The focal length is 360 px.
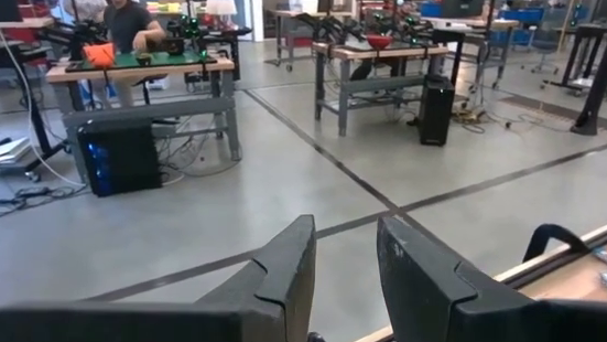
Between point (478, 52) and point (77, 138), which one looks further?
point (478, 52)

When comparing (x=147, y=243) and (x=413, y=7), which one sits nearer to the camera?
(x=147, y=243)

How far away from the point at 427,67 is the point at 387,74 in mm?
525

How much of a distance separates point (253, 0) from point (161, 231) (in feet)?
17.494

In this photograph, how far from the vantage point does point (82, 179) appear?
2.816 metres

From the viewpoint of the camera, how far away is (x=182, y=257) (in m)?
2.064

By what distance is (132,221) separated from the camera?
2.404 meters

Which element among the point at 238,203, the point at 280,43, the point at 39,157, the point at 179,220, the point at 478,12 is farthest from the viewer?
the point at 280,43

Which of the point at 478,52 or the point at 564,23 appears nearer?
the point at 478,52

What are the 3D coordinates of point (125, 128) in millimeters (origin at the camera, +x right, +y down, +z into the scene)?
(-1249, -297, 2539)

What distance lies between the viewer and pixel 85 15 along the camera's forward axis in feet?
10.008

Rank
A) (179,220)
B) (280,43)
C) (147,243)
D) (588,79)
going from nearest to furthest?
(147,243)
(179,220)
(588,79)
(280,43)

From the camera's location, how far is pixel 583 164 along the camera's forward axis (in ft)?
10.392

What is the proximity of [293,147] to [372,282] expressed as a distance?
1911 mm

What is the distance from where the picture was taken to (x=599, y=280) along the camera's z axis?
2.178 feet

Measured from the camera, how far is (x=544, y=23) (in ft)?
17.557

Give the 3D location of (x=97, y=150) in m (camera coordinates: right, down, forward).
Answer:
(-1.434, -0.142, 2.527)

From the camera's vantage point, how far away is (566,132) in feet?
12.813

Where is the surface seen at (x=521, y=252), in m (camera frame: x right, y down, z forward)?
(1.318, 0.489, 2.086)

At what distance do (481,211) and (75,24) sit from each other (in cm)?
336.0

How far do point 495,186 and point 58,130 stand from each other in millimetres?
3920

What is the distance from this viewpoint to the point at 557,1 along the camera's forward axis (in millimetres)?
5156

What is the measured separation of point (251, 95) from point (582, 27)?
4.774 metres
